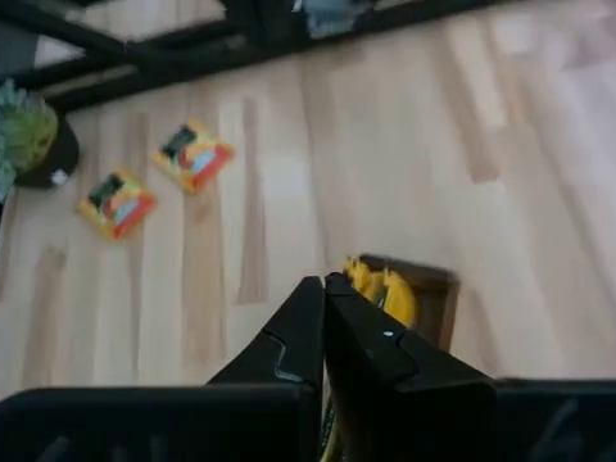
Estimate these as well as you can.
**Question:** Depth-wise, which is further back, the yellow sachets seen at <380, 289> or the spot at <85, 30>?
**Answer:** My answer is the spot at <85, 30>.

